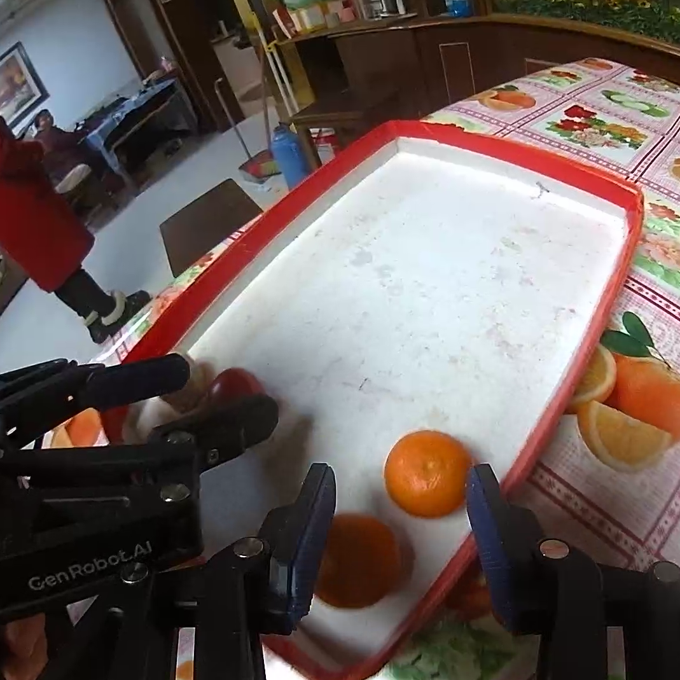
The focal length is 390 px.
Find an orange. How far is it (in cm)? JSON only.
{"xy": [429, 464], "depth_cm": 13.3}
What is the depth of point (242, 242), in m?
0.222
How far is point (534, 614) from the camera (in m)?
0.060
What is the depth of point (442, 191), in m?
0.249
